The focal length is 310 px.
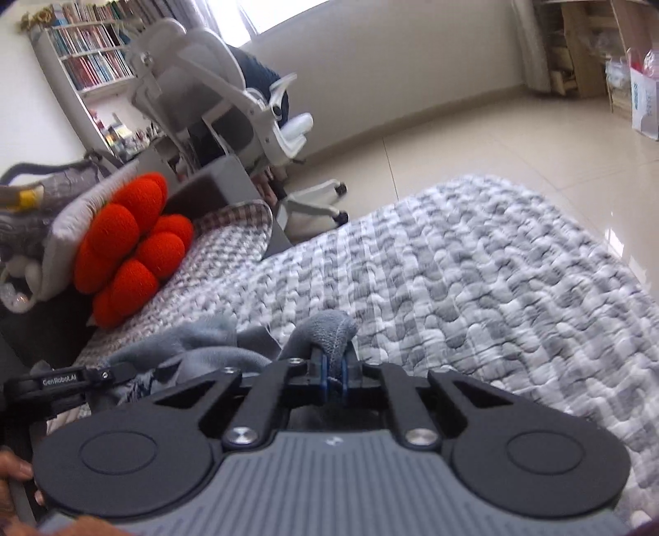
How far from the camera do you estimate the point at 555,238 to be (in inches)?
8.92

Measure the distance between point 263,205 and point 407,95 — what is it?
1.617 metres

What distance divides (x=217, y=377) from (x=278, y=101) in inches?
42.71

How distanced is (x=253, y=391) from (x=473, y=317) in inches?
7.28

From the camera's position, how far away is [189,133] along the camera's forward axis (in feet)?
3.164

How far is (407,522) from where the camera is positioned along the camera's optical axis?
34 mm

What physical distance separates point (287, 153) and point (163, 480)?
3.521 ft

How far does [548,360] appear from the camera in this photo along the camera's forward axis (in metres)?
0.156

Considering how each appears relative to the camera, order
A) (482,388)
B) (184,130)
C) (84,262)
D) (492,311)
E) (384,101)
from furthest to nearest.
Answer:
1. (384,101)
2. (184,130)
3. (84,262)
4. (492,311)
5. (482,388)

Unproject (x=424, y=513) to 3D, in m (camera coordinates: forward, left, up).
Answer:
(0.035, -0.015, -0.037)

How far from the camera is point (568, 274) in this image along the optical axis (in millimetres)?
191

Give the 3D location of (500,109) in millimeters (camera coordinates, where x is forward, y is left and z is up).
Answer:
(1527, -1072, 1039)

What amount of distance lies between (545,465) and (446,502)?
0.022m

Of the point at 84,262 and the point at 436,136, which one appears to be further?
the point at 436,136

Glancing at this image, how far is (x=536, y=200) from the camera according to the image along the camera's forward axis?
0.920ft

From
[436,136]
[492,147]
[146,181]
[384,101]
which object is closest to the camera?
[146,181]

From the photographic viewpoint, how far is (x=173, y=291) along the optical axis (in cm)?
57.1

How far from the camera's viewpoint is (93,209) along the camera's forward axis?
1.843 ft

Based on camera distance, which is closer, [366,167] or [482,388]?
[482,388]

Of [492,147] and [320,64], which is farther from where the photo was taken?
[320,64]

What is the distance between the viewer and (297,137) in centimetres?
109.9

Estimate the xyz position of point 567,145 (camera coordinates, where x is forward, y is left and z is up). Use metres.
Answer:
(0.973, -1.055, 0.570)

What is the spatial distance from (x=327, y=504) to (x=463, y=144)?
1.660 m
